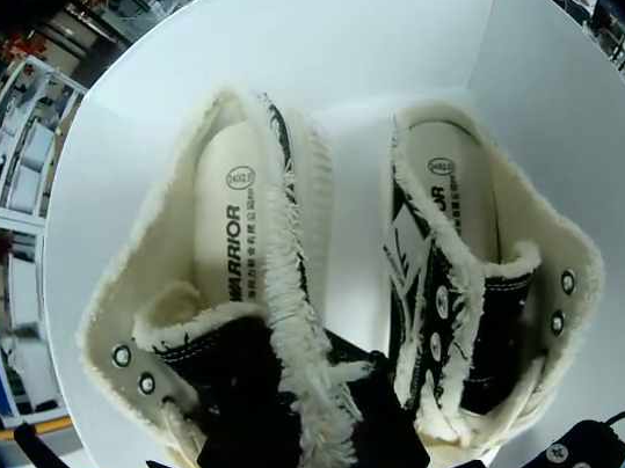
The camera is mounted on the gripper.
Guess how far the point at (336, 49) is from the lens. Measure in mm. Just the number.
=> 135
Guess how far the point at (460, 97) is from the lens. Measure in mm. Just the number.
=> 166
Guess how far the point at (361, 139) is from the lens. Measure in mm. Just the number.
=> 183
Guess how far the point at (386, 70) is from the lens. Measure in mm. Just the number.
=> 157
